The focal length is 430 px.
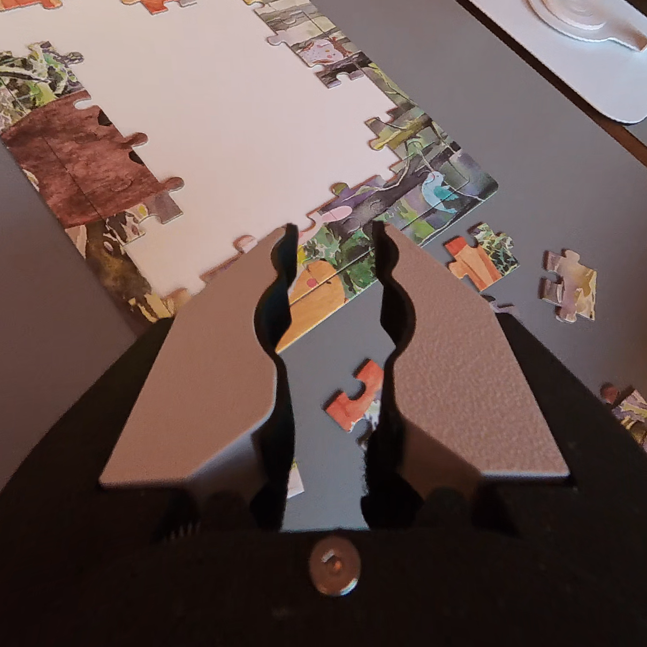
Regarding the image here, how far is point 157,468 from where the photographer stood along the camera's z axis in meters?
0.07

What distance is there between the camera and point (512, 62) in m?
0.30

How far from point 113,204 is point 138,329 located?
66 mm

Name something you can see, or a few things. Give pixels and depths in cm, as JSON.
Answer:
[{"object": "white stand", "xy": [568, 30], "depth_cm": 32.0}, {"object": "partly built jigsaw puzzle", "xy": [184, 108], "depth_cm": 23.1}]

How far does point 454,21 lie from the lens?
307 mm

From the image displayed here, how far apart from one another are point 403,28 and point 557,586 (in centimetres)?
34.8

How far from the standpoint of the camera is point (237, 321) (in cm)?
9.4

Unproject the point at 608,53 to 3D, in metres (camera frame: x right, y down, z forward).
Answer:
(0.240, -0.229, 0.324)

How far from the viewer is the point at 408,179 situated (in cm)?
24.4

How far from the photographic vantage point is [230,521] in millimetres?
62

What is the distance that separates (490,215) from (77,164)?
8.85 inches

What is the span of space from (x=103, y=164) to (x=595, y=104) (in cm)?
33.9

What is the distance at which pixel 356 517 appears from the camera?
0.596 ft

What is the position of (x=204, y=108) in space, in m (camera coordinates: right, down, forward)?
(-0.068, -0.124, 0.234)

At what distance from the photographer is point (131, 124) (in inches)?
8.75
